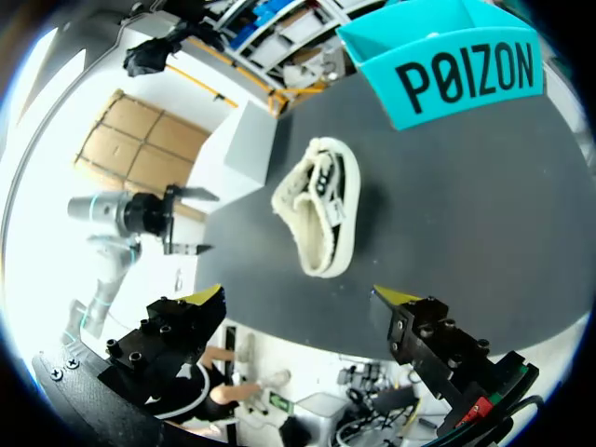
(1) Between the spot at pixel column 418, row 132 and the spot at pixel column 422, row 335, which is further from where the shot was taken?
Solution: The more distant is the spot at pixel column 418, row 132.
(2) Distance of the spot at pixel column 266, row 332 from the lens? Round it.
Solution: 37 cm from the camera.
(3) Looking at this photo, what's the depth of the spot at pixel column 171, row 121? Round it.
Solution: About 130 cm.
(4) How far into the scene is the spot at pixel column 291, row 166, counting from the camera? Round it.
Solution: Approximately 49 cm.
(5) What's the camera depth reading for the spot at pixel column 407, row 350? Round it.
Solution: The depth is 6 cm.
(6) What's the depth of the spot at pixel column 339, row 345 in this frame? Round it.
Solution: Depth: 26 cm.
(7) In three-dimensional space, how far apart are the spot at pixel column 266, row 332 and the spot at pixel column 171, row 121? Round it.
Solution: roughly 179 cm
